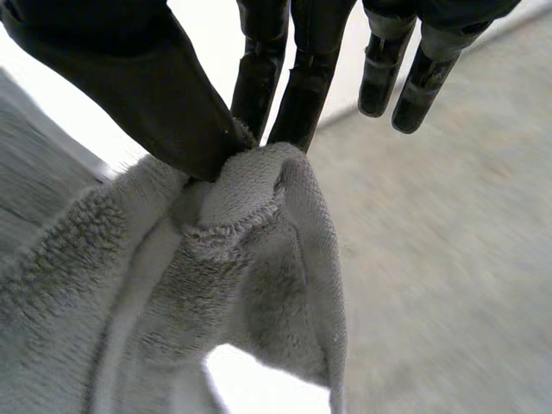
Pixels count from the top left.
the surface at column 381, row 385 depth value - 54.5 centimetres.
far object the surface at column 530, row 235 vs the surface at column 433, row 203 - The surface at column 433, row 203.
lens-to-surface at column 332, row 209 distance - 75.1 centimetres.
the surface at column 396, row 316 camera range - 58.3 centimetres.
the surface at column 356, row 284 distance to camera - 64.3 centimetres.
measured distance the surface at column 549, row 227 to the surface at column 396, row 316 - 28.3 centimetres.
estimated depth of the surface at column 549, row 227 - 53.9 centimetres.
